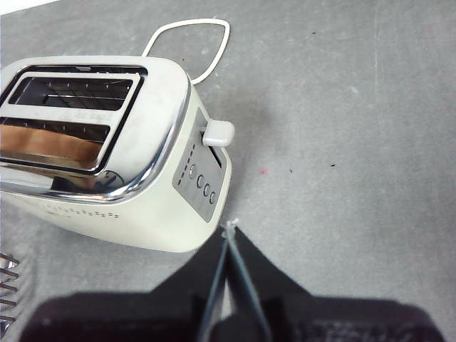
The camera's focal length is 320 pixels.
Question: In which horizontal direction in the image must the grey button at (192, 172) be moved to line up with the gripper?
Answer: right

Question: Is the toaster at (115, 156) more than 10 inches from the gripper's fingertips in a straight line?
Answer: No.

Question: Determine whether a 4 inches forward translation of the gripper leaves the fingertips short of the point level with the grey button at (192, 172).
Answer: Yes.

